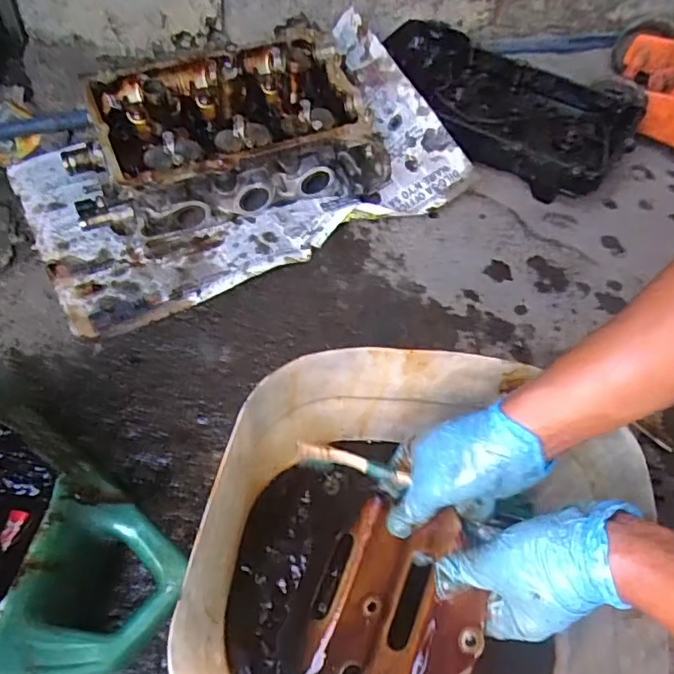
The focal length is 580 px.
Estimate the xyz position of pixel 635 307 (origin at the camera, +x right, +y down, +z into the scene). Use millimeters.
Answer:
(184, -18, 370)

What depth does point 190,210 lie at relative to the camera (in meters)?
0.73

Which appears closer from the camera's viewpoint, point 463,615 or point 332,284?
point 463,615

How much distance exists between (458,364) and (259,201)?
1.310ft

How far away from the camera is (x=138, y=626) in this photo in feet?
1.32

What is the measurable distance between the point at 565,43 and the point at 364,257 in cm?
60.5

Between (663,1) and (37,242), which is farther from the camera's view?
(663,1)

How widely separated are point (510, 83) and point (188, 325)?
23.22 inches

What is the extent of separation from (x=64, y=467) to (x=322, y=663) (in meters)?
0.25

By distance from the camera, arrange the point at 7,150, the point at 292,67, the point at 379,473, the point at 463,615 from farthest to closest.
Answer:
1. the point at 7,150
2. the point at 292,67
3. the point at 379,473
4. the point at 463,615

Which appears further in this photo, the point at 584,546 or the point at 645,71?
the point at 645,71

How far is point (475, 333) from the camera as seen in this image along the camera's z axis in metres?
0.68

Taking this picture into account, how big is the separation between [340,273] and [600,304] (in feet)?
1.05

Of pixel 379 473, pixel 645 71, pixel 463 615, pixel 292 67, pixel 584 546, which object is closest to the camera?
pixel 584 546

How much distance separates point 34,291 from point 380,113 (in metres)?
0.49

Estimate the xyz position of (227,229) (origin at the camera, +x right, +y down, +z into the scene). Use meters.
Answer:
(-0.139, -0.135, 0.746)

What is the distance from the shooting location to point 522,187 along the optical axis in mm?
829

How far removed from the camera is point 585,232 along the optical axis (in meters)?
0.80

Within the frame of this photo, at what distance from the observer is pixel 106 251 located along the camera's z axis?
0.71m

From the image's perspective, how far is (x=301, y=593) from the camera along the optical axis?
0.48 meters

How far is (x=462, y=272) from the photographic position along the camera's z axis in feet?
2.41

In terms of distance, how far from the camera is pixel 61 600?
579 millimetres

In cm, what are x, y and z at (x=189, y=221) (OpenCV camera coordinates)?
(-18.5, -14.4, 73.9)
